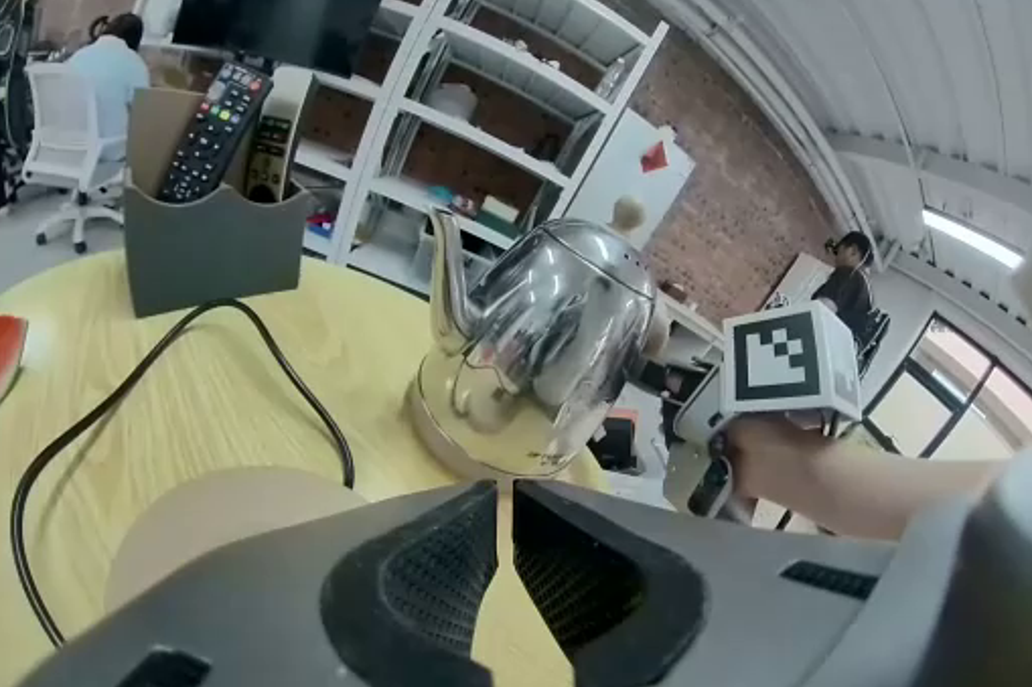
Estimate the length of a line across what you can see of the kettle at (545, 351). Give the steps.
True size ≈ 13.8 cm
Opposite edges: (433, 337), (638, 363)
Size in the image = √((638 - 433)² + (363 - 337)²) = 207 px
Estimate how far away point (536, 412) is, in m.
0.189
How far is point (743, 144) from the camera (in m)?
1.898
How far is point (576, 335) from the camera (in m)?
0.179
